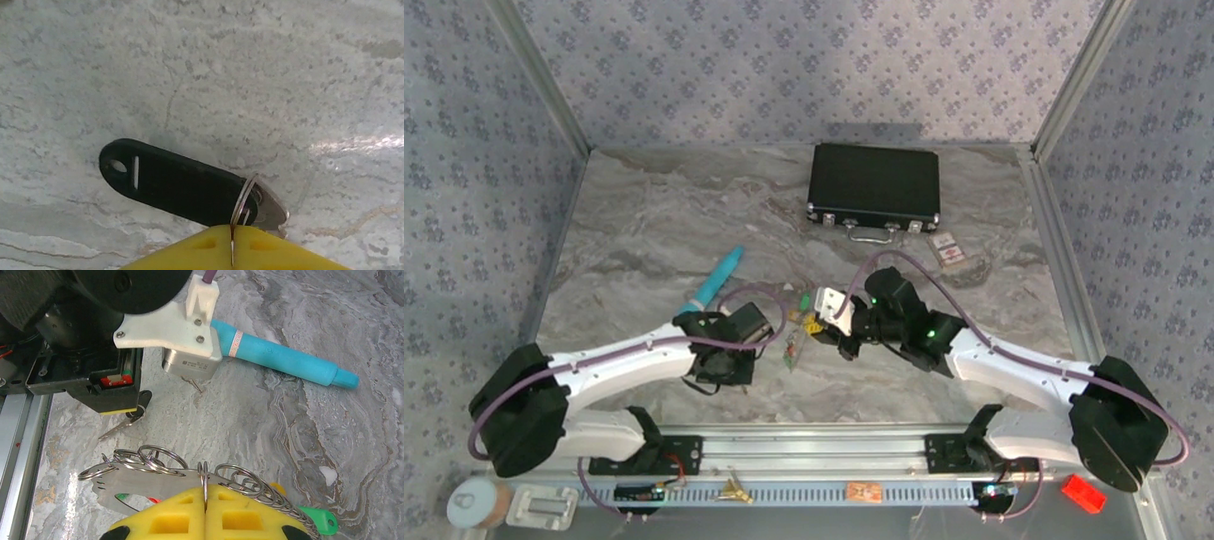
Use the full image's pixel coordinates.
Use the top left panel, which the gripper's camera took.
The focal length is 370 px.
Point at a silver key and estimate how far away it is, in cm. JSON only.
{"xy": [271, 212], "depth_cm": 11.4}
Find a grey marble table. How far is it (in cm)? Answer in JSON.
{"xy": [371, 23], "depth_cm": 10.1}
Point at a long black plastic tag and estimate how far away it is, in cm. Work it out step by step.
Pixel: (169, 183)
Opposite edges: (100, 159), (235, 204)
Apparent size = sqrt((235 - 100)^2 + (204 - 159)^2) = 142 px
Physical size ≈ 4.2 cm
Distance = focal length * physical size / apparent size = 370 * 4.2 / 142 = 10.9 cm
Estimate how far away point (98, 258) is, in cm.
12.2
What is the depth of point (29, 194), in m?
0.115
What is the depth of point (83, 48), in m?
0.103
